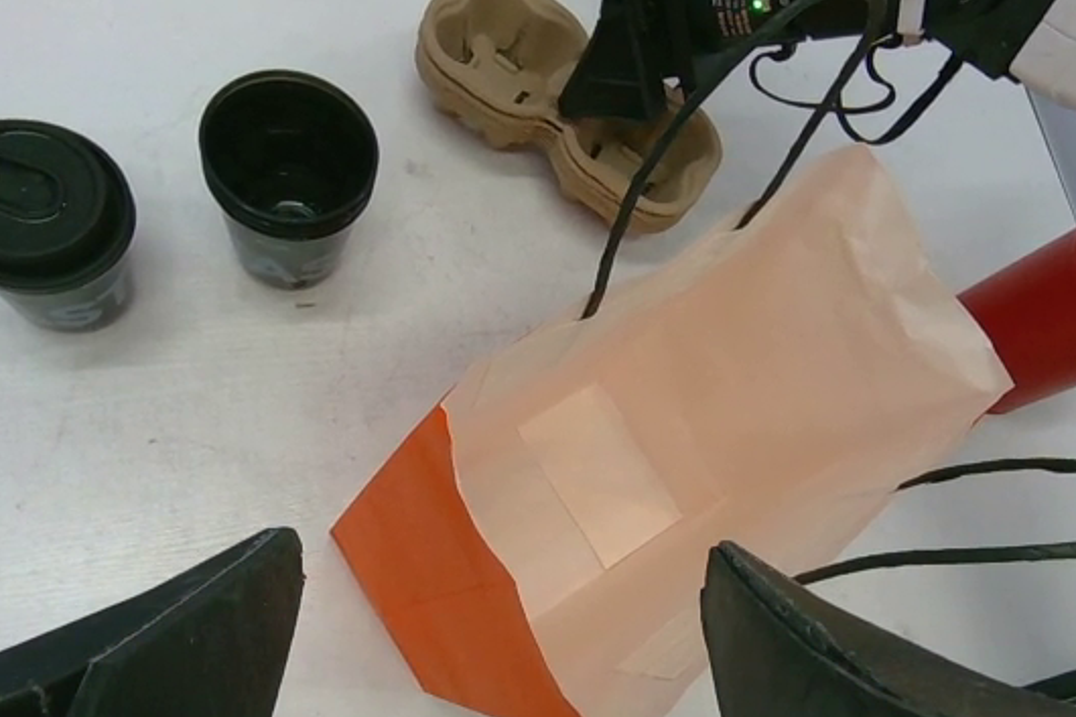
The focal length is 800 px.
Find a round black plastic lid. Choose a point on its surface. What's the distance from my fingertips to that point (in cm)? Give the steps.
Where the fingertips would meet: pixel (498, 552), depth ≈ 14.9 cm
Round black plastic lid: pixel (23, 202), depth ≈ 36.7 cm
Ahead = object depth - fingertip depth = 36.7 - 14.9 = 21.8 cm
Right of the fingertips ≈ -22.8 cm
Down from the fingertips ≈ -13.7 cm
Straight-line distance = √(ahead² + right² + down²) = √(21.8² + (-22.8)² + (-13.7)²) = 34.4 cm
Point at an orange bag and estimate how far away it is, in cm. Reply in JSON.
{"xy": [754, 390], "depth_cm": 41.0}
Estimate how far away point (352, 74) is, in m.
0.55
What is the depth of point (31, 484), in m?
0.43
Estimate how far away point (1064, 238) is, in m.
0.55
